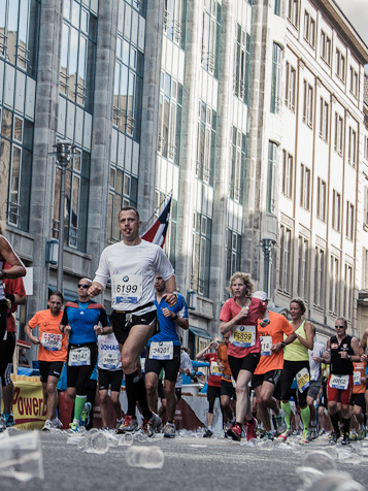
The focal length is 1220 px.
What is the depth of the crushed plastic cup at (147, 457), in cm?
616.0
